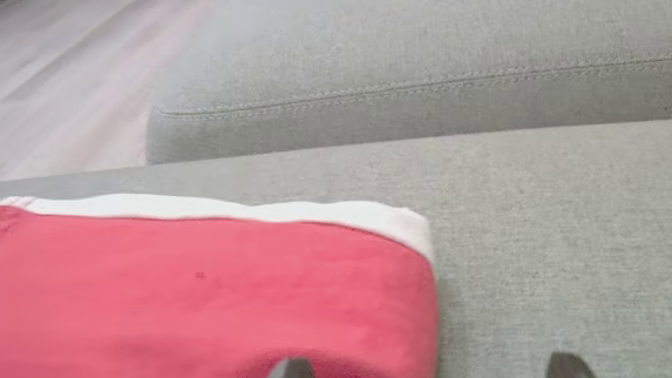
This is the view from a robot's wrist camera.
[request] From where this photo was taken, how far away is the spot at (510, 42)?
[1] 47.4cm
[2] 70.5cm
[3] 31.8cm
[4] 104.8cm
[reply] 1
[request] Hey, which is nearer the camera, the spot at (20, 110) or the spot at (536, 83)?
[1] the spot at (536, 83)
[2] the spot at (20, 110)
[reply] 1
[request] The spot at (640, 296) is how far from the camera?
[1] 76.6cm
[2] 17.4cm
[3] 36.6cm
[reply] 2
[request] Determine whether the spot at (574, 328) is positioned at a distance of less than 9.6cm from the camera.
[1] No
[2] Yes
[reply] 1
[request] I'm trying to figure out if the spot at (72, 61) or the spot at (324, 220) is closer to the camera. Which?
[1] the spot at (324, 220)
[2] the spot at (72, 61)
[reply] 1
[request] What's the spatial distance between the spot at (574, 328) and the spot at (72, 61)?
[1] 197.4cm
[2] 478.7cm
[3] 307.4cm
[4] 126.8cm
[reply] 1
